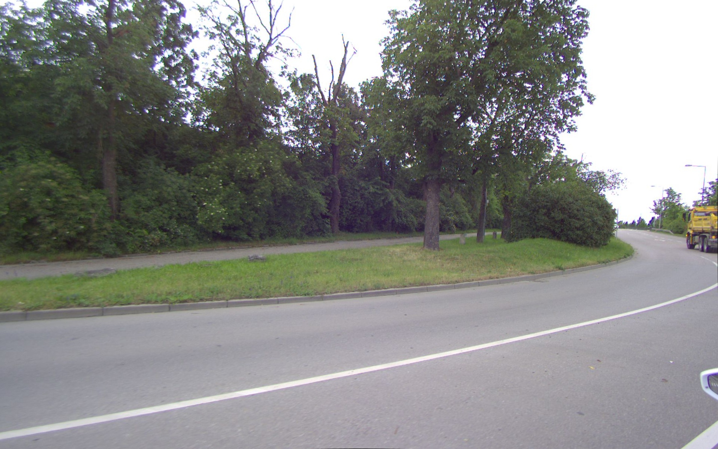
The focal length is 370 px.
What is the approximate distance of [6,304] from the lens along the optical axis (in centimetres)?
591

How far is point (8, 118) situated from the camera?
13467 millimetres

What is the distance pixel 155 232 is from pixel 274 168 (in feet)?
20.6

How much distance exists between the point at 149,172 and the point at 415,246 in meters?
11.9

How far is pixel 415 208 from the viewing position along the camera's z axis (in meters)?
32.7

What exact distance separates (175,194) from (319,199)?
7.62 meters

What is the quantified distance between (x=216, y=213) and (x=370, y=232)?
42.7 feet

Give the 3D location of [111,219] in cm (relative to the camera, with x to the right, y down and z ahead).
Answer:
(-952, -30, 1401)

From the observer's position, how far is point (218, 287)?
7.68 meters

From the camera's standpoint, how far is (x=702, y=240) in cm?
2661

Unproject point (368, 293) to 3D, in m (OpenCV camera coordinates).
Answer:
(0.15, 1.50, 8.75)

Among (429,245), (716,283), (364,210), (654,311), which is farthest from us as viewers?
(364,210)

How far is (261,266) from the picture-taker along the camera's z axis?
10.1 metres

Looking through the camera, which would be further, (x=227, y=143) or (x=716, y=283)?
(x=227, y=143)

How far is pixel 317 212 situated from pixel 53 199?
45.6 ft

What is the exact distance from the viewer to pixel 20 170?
37.0 ft

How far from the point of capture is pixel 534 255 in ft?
50.4

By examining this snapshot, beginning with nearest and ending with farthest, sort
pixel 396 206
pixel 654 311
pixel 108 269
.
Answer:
pixel 654 311 < pixel 108 269 < pixel 396 206

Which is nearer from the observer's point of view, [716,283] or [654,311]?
[654,311]

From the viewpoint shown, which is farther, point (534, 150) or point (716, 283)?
point (534, 150)

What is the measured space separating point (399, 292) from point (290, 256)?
169 inches

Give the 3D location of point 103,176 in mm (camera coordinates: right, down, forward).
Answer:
(-9794, -1832, 13958)

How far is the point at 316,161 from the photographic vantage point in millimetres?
23103
